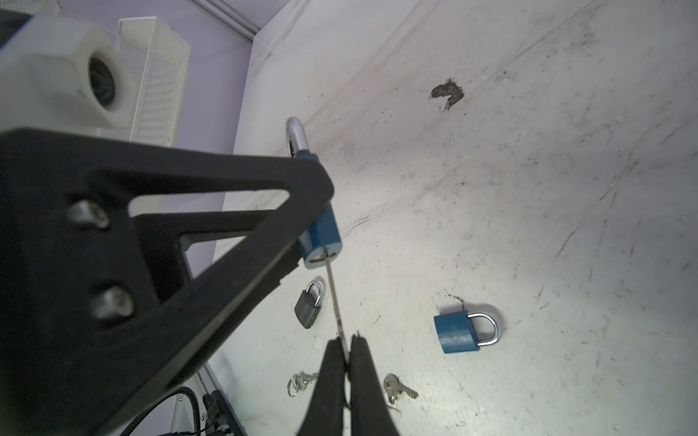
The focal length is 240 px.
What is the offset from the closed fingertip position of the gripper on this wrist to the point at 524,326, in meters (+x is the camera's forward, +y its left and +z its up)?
(0.062, -0.116, -0.018)

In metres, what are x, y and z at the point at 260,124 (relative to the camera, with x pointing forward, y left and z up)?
(0.502, 0.174, 0.166)

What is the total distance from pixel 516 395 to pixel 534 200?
4.62 inches

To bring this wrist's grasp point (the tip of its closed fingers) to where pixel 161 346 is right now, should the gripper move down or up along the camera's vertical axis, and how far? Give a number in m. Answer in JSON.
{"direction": "up", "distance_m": 0.024}

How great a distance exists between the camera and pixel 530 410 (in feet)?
0.486

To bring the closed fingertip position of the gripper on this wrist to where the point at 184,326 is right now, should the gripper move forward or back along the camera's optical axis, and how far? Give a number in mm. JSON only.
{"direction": "back", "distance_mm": 40}

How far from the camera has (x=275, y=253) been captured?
0.071 m

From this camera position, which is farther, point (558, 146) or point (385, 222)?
point (385, 222)

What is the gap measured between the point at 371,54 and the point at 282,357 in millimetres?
381

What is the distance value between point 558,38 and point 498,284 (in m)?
0.163

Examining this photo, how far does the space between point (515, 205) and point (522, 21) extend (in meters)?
0.132

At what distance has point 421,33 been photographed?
249mm

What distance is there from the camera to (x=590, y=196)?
0.473 ft

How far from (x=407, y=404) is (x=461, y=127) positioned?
21.9 centimetres

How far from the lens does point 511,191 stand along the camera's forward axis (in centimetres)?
17.3

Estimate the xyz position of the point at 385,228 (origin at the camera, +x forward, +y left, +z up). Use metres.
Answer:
(0.244, -0.040, -0.016)

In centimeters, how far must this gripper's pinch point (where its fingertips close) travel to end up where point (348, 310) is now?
17.3

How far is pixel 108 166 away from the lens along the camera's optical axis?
0.061 m

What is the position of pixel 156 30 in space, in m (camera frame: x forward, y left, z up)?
(0.388, 0.299, 0.268)

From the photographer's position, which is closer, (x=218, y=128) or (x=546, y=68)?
(x=546, y=68)

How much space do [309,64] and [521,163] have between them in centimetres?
34.7

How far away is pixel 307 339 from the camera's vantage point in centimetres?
30.0

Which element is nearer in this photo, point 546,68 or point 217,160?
point 217,160

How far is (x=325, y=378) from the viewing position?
7.2 cm

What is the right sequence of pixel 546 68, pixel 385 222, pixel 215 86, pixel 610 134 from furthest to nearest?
pixel 215 86 → pixel 385 222 → pixel 546 68 → pixel 610 134

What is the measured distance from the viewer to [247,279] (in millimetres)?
65

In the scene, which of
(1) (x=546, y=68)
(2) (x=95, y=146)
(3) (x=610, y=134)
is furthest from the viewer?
(1) (x=546, y=68)
